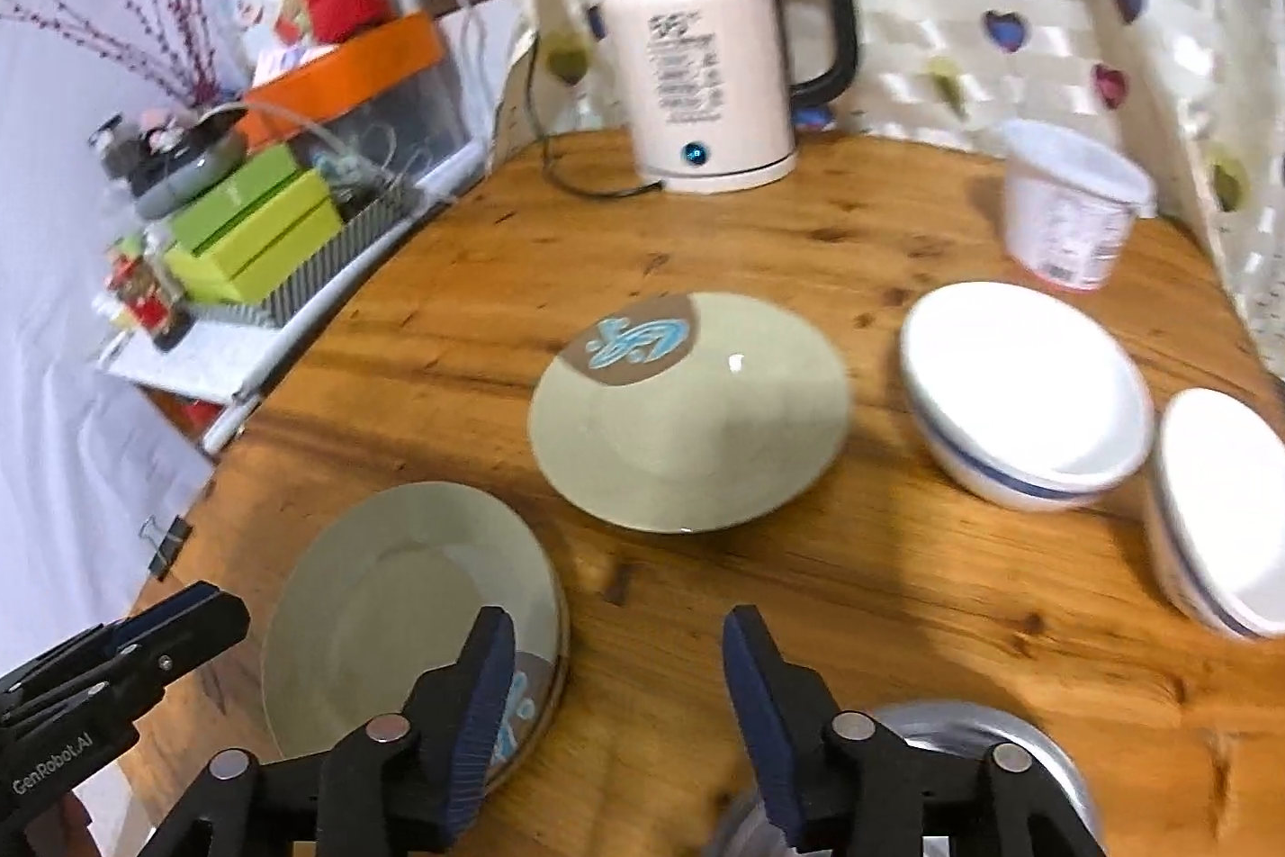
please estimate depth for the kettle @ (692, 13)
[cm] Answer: About 28.2 cm from the camera.
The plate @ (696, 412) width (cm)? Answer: Approximately 14.8 cm.
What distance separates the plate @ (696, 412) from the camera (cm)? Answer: Looks like 25.7 cm.
